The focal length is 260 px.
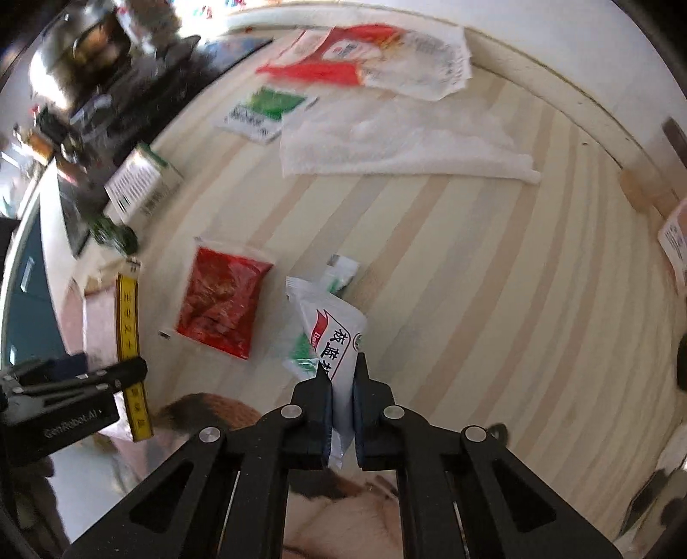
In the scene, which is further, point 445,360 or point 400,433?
point 445,360

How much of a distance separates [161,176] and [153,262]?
90 millimetres

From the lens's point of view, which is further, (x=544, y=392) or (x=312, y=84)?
(x=312, y=84)

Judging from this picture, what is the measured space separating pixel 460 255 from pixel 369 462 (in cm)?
16.2

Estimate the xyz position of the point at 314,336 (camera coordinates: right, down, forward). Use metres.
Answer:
(-0.012, 0.020, 0.108)

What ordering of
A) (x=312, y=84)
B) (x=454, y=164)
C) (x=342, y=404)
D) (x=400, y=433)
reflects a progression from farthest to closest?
(x=312, y=84) > (x=454, y=164) > (x=342, y=404) > (x=400, y=433)

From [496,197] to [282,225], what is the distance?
0.181 m

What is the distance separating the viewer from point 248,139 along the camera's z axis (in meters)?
0.234

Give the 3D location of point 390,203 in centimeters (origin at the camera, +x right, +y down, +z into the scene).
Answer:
(3.7, -6.7, 20.0)

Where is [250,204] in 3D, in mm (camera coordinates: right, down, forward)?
(-81, -74, 215)

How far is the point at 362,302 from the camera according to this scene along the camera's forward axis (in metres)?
0.186

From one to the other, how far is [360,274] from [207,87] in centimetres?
37.6

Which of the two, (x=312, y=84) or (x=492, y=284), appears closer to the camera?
(x=492, y=284)

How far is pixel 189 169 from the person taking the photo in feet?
0.773

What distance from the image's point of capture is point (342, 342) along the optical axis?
104 millimetres

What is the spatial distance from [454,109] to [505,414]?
285mm

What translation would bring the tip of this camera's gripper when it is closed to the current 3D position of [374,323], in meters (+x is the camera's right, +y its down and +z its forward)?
(0.020, -0.013, 0.053)

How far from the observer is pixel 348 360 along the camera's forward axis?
100 mm

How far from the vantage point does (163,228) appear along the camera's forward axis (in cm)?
22.4

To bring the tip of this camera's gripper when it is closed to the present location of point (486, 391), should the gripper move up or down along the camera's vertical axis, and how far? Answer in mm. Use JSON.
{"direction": "down", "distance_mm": 36}

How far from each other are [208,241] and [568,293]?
1.027 feet

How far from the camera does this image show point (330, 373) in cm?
9.8

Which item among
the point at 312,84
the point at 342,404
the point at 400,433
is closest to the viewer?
the point at 400,433

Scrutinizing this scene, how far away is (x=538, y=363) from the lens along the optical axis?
156mm

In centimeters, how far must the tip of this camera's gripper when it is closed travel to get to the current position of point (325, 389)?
3.9

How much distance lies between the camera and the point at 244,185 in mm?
220

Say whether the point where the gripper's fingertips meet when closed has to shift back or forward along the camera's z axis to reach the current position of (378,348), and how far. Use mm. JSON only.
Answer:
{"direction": "forward", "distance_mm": 49}
